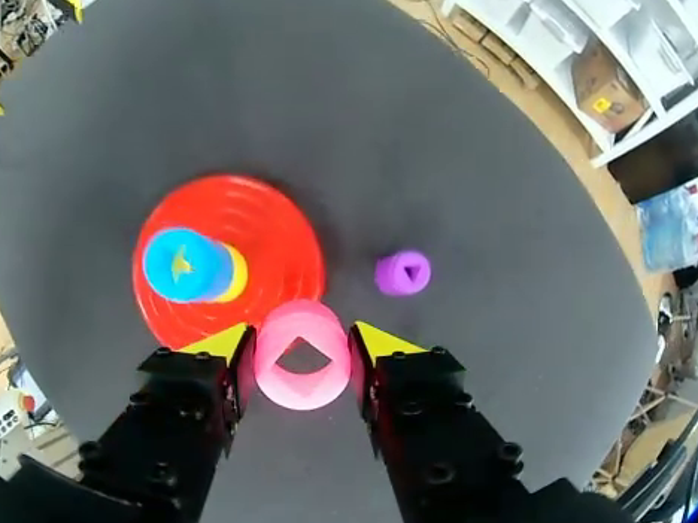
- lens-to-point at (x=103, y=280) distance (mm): 244
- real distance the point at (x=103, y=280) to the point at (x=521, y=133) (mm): 497
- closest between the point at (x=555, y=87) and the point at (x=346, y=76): point at (x=346, y=76)
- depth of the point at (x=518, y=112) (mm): 327
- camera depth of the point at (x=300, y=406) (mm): 102
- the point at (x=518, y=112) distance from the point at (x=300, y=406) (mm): 399
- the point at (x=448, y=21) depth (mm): 1186
